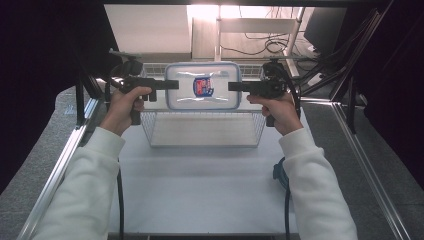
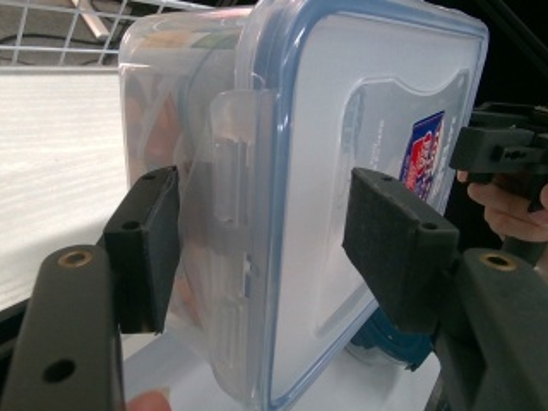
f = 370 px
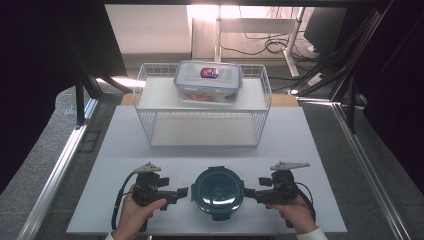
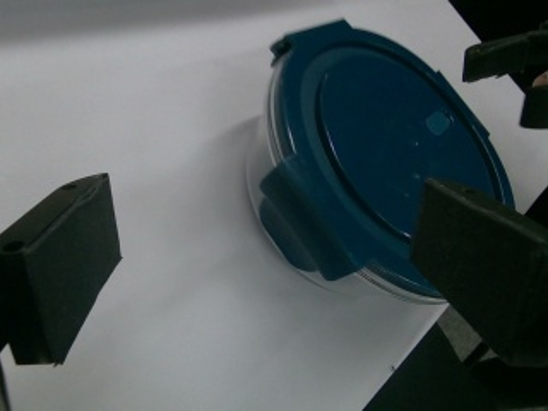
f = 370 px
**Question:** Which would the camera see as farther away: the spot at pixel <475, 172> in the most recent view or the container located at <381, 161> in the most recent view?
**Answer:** spot at pixel <475, 172> in the most recent view

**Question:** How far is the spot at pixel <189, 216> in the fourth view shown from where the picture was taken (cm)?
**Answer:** 19.0

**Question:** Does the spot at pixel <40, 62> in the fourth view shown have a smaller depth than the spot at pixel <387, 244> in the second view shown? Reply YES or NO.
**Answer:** NO

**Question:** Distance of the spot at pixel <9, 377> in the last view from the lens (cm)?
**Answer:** 12.5

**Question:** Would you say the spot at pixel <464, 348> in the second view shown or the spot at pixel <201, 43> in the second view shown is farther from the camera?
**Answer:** spot at pixel <201, 43> in the second view shown

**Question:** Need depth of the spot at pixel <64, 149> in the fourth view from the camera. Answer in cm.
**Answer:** 16.9

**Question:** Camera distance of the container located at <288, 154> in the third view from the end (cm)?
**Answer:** 9.6

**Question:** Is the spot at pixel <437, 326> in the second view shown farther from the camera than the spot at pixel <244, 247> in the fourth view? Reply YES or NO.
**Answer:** NO

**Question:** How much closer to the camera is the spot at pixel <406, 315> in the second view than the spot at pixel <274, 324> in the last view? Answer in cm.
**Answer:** 10.3

